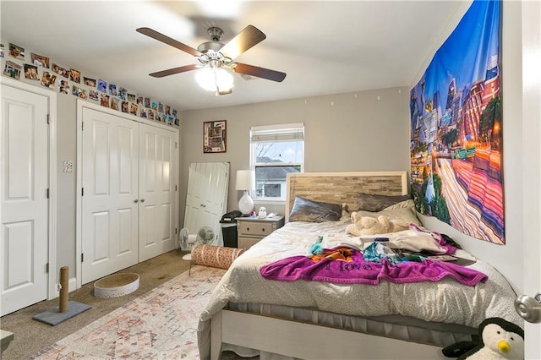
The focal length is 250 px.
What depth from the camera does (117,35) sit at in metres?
2.08

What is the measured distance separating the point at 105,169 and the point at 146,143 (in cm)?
75

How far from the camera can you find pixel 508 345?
97 centimetres

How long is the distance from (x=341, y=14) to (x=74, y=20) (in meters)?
2.03

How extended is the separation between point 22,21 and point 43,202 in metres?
1.57

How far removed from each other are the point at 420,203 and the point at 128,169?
11.9 feet

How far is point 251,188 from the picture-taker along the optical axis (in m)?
3.70

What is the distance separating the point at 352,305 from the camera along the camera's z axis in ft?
4.37

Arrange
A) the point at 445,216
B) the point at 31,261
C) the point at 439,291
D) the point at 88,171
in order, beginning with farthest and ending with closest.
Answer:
the point at 88,171
the point at 31,261
the point at 445,216
the point at 439,291

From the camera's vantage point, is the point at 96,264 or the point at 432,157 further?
the point at 96,264

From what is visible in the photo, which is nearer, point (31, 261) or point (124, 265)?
point (31, 261)

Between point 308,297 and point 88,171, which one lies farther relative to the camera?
point 88,171

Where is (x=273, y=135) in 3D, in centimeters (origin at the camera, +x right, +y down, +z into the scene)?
(5, -70, 391)

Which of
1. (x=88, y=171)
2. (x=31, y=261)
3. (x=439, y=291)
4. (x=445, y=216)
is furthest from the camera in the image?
(x=88, y=171)

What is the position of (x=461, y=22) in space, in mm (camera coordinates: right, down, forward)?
(1298, -1073, 1688)

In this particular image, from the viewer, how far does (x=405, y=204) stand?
290 centimetres

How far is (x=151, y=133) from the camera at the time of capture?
12.3ft

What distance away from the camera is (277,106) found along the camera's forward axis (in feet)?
12.6

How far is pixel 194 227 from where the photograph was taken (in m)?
4.15

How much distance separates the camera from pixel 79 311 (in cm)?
220

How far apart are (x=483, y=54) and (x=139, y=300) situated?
3292mm

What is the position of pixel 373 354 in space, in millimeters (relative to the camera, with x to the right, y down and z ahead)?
(543, 924, 1312)

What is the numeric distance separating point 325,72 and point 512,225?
2.24 metres
